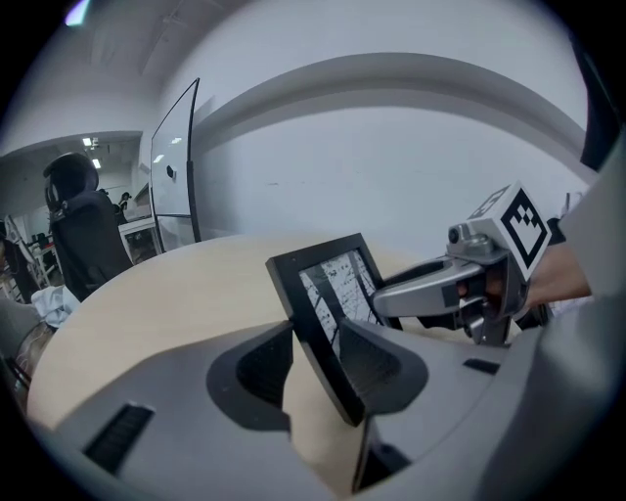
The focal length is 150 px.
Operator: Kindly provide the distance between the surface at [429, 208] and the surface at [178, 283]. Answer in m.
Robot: 0.854 m.
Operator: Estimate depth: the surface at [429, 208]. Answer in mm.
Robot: 484 mm.
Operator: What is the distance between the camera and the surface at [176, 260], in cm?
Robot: 38.6 cm.
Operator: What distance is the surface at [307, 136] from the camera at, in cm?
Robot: 60.0 cm.
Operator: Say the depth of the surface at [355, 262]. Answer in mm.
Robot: 135 mm.
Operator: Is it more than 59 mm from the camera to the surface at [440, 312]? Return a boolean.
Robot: True
